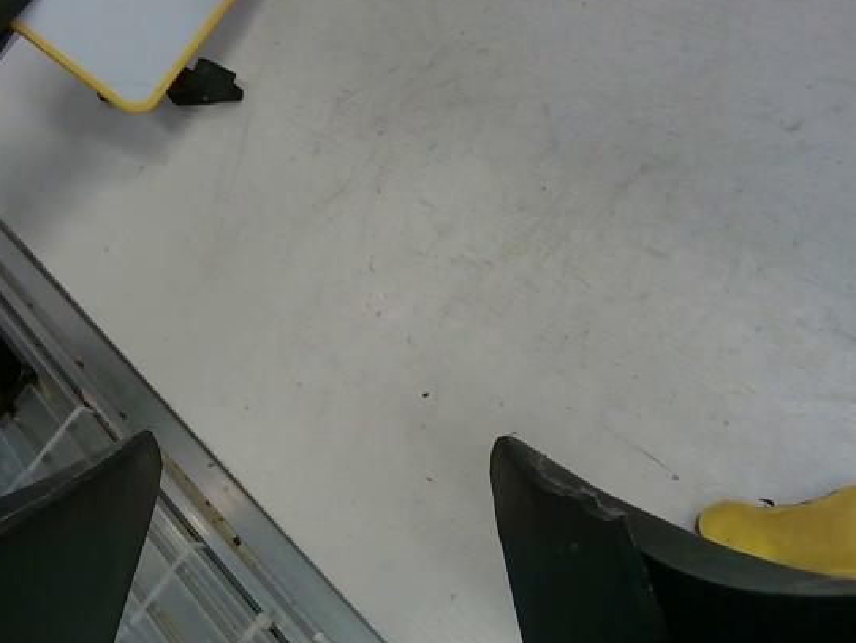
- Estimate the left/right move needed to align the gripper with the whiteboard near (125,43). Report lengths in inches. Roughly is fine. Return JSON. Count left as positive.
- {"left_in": 7}
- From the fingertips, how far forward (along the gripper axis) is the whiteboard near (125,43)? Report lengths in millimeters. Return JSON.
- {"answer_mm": 405}
